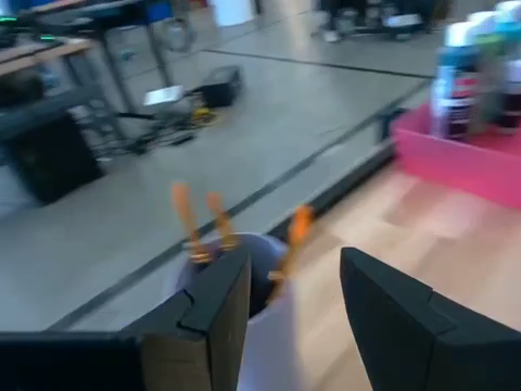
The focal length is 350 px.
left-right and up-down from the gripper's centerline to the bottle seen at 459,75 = Right: 23.7 cm, up: 5.1 cm
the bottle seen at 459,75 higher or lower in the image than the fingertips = Higher
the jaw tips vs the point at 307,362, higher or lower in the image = Higher
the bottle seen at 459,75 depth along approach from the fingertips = 37.4 cm
